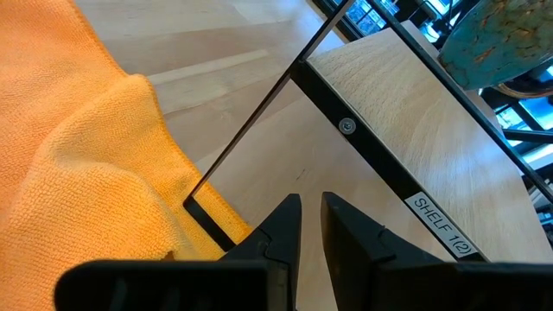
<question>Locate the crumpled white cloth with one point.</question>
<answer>not in the image</answer>
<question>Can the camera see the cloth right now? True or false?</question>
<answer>true</answer>
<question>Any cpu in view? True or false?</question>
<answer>false</answer>
